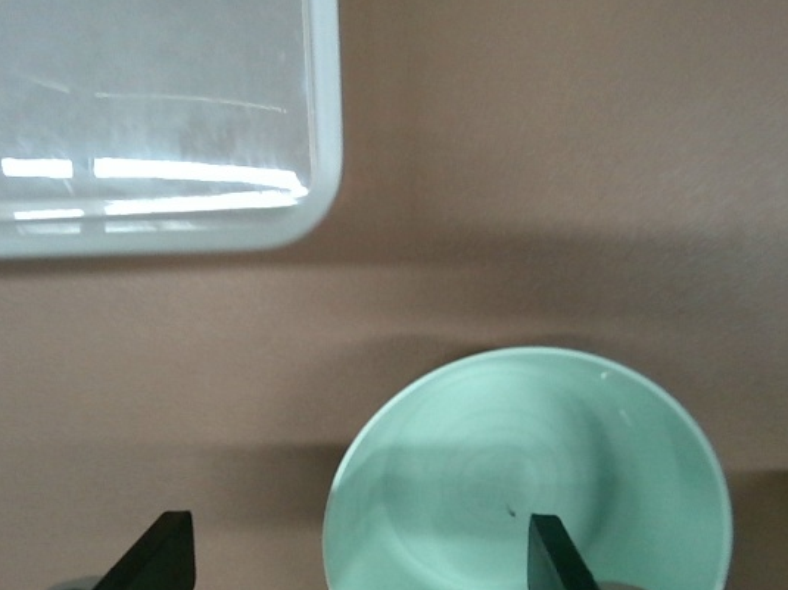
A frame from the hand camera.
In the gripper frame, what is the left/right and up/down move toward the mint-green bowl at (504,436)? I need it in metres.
Right 0.049 metres, up 0.021 metres.

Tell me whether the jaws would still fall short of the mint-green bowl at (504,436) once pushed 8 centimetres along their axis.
No.

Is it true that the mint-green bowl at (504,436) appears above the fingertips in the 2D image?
Yes.

